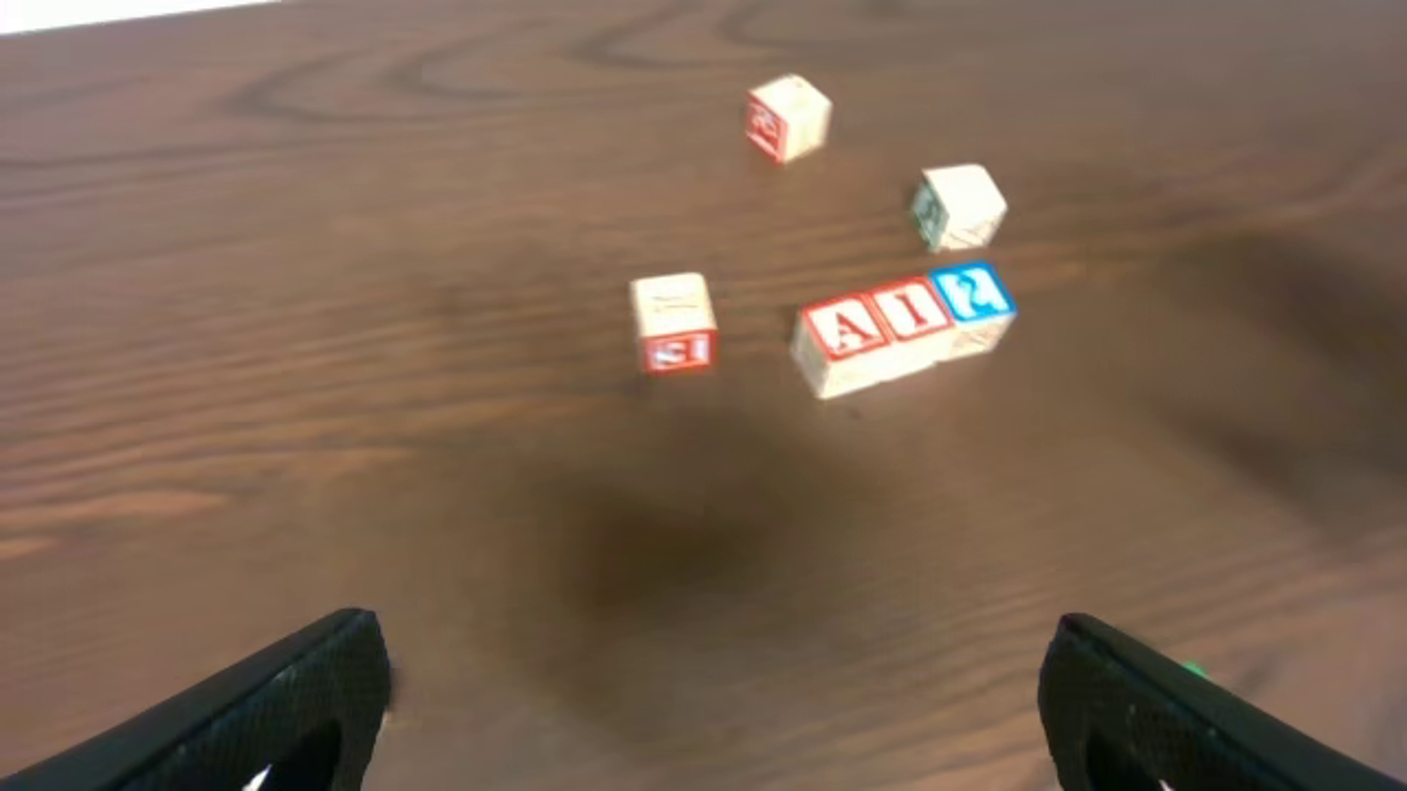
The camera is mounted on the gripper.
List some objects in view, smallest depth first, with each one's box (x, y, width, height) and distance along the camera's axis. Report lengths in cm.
white letter cube: [791, 292, 104, 108], 29.4 cm
white letter cube: [631, 272, 86, 102], 29.5 cm
white letter cube: [868, 277, 91, 103], 30.0 cm
white letter cube: [928, 261, 90, 99], 30.8 cm
white letter cube: [912, 165, 95, 88], 33.8 cm
white letter cube: [745, 75, 86, 88], 36.6 cm

